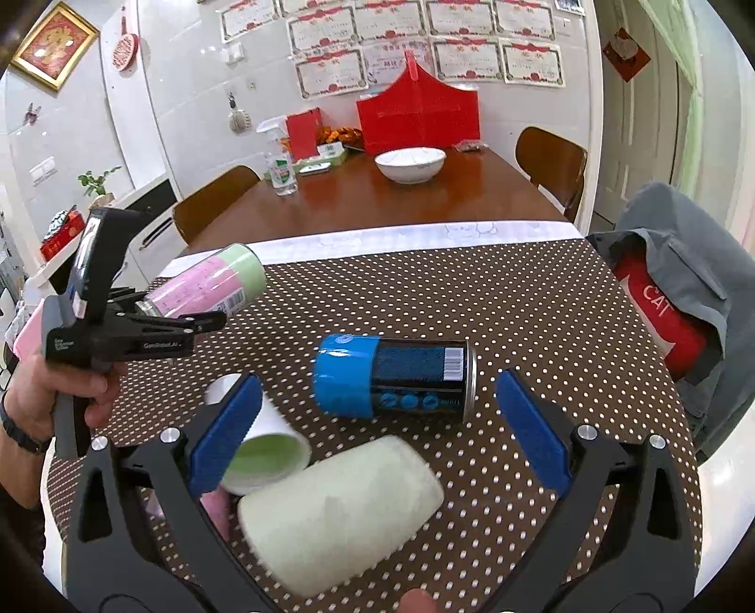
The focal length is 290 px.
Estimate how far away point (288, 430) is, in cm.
17.3
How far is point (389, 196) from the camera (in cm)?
58.4
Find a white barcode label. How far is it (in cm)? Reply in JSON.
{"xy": [454, 354], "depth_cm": 18.7}
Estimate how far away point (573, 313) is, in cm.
27.0
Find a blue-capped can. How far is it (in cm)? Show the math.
Position in the image: (360, 375)
Edges: (392, 411), (396, 338)
Size in pixels = √((396 − 392)² + (411 − 338)²) = 73 px
Real size ≈ 5.2 cm
Depth = focal length × real size / size in pixels = 290 × 5.2 / 73 = 20.7 cm
